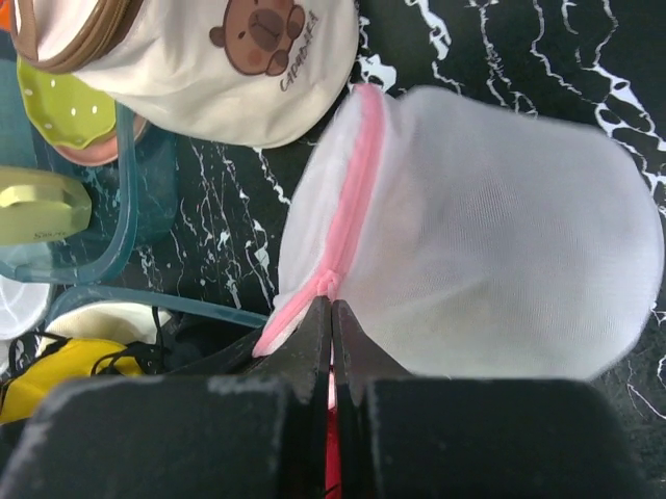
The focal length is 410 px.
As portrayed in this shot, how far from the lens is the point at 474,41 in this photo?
0.295 meters

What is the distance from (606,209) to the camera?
0.822 ft

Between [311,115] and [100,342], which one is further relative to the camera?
[100,342]

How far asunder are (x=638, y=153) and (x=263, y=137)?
0.269m

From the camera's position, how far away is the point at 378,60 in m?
0.325

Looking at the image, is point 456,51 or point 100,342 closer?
point 456,51

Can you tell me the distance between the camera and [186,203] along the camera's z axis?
1.374ft

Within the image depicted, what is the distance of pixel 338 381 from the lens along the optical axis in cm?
7.8

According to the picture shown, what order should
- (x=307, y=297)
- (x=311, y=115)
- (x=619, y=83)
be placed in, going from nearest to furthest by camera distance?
(x=307, y=297), (x=619, y=83), (x=311, y=115)

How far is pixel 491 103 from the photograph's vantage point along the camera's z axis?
11.58 inches

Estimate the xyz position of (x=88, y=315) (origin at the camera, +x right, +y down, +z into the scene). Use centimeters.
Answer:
(-23.4, 5.8, 38.0)

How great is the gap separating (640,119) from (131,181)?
37.4 cm

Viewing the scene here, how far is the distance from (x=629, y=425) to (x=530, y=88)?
243 millimetres

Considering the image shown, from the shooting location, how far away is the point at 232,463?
3.0cm

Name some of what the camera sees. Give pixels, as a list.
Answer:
- laundry bag (489, 239)

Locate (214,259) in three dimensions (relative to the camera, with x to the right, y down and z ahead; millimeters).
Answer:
(-123, 5, 411)

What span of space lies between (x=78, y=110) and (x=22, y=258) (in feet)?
0.552

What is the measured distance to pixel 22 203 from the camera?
0.384m
